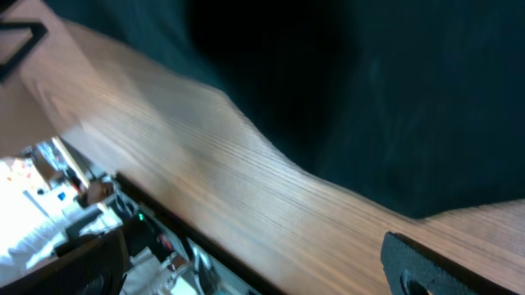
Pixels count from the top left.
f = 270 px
[INFO] lateral gap to the black fabric seen at <368, 97> (inches): right: 2.0
[INFO] up/down move to align with the black fabric seen at <368, 97> (tool frame) (inches): up: 1.6
